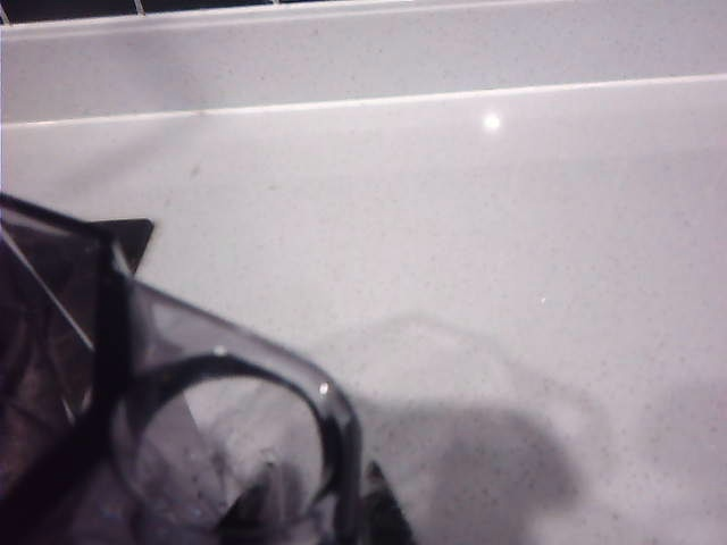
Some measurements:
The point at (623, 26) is 4 centimetres above the countertop.
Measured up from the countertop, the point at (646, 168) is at 0 centimetres.
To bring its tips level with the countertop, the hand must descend 6 centimetres.
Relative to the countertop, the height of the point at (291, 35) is 4 centimetres.
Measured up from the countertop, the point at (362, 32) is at 4 centimetres.
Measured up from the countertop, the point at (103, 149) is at 0 centimetres.
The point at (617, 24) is 4 centimetres above the countertop.
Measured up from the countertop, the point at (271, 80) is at 2 centimetres.
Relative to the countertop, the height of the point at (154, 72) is 3 centimetres.
